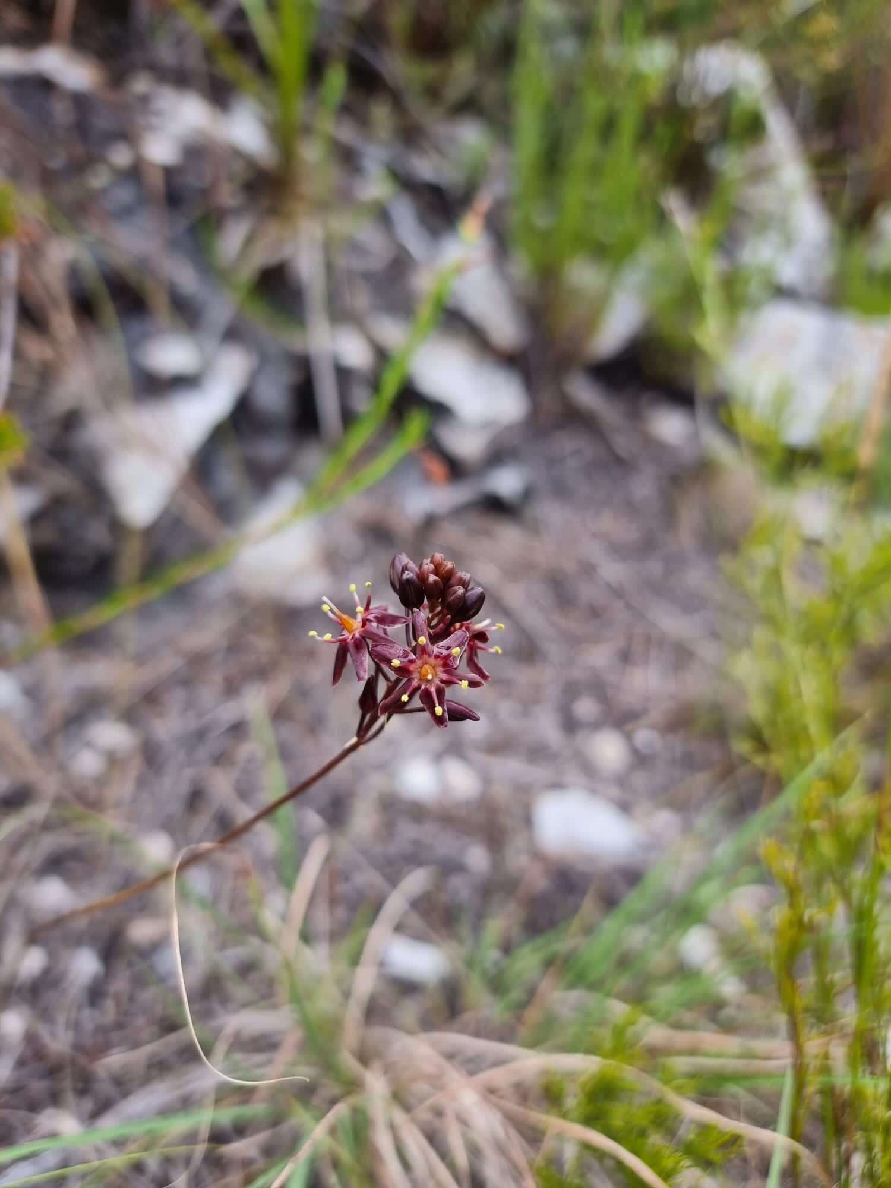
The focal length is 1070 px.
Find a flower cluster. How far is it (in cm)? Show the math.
Location: (422, 647)
Endpoints: (360, 723), (469, 576)
Span in the image = √((469 - 360)² + (723 - 576)²) = 183 px
Real span ≈ 3.5 cm
Distance from the camera = focal length · real span / span in the image = 1070 · 3.5 / 183 = 20.5 cm
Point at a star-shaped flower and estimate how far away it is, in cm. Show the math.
Location: (425, 672)
Endpoints: (391, 639), (469, 717)
Span in the image = √((469 - 391)² + (717 - 639)²) = 110 px
Real span ≈ 2.1 cm
Distance from the camera = focal length · real span / span in the image = 1070 · 2.1 / 110 = 20.4 cm
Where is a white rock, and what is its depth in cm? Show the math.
Location: (766, 174)
Endpoints: (716, 44), (814, 296)
Span in the image = √((814 - 716)² + (296 - 44)²) = 270 px
Real span ≈ 12.0 cm
Distance from the camera = focal length · real span / span in the image = 1070 · 12.0 / 270 = 47.6 cm
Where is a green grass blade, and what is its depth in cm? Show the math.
Location: (275, 791)
Endpoints: (261, 703), (290, 888)
Span in the image = √((290 - 261)² + (888 - 703)²) = 187 px
Real span ≈ 4.9 cm
Distance from the camera = focal length · real span / span in the image = 1070 · 4.9 / 187 = 28.0 cm
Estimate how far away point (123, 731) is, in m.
0.316
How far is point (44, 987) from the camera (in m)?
0.261
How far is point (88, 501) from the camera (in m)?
0.335
